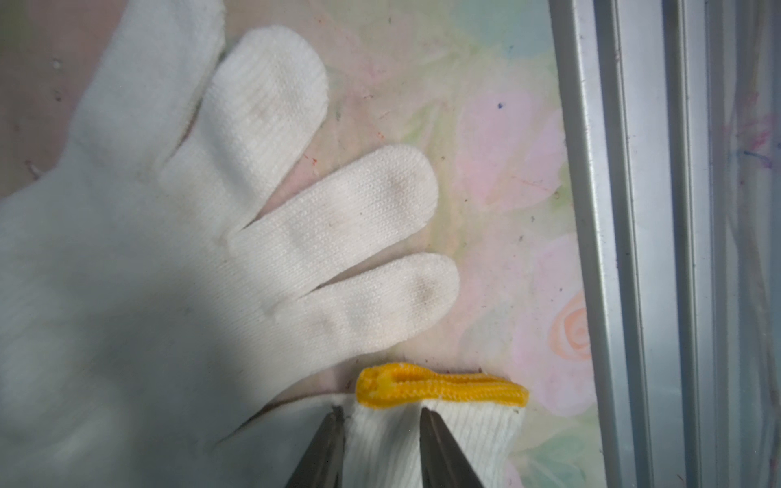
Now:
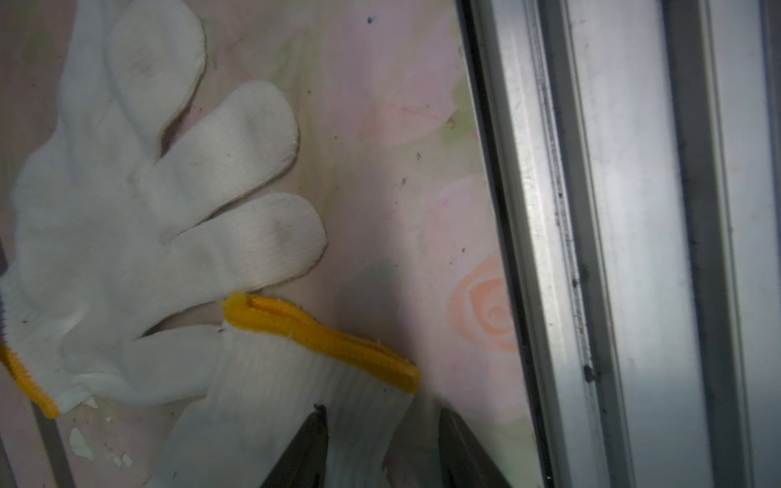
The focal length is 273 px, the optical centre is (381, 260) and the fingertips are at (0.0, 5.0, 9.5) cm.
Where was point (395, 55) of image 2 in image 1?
[519, 137]
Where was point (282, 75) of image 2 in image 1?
[416, 138]
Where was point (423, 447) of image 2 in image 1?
[526, 449]
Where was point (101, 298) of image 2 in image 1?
[168, 397]
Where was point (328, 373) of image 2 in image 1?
[473, 415]
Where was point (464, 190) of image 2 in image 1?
[563, 245]
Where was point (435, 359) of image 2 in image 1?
[538, 377]
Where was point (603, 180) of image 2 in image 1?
[640, 237]
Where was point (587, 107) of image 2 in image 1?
[634, 191]
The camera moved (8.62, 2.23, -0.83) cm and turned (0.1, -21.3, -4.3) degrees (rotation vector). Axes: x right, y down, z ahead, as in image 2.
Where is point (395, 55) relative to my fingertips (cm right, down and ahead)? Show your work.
In image 1: (519, 137)
Lens distortion: small
Without the rotation = (519, 137) rotated by (-0.1, 21.3, 4.3) degrees = (699, 114)
Shift in x = 699 - 395 = 304 px
Pixels from centre = 699 - 381 = 318 px
Depth = (focal length * move right - pixels from centre * move ahead) / shift = (273 * 8.62 - 318 * (-0.83)) / 304 = (2353.26 - (-263.94)) / 304 = 2617.2 / 304 = 8.6 cm
Right of the camera ≈ 0.4 cm
Down from the camera ≈ -6.1 cm
From the fingertips = (right, down, depth) - fingertips = (0.4, -6.1, 8.6) - (0.0, 5.0, 9.5) = (0.4, -11.1, -0.9) cm
Would the fingertips close on that exact spot? no
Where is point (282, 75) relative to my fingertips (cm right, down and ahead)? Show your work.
In image 1: (416, 138)
Lens distortion: small
Without the rotation = (416, 138) rotated by (-0.1, 21.3, 4.3) degrees = (541, 129)
Shift in x = 541 - 282 = 259 px
Pixels from centre = 541 - 381 = 160 px
Depth = (focal length * move right - pixels from centre * move ahead) / shift = (273 * 8.62 - 160 * (-0.83)) / 259 = (2353.26 - (-132.8)) / 259 = 2486.06 / 259 = 9.6 cm
Right of the camera ≈ -3.5 cm
Down from the camera ≈ -6.1 cm
From the fingertips = (right, down, depth) - fingertips = (-3.5, -6.1, 9.6) - (0.0, 5.0, 9.5) = (-3.5, -11.1, 0.1) cm
Would the fingertips close on that exact spot? no
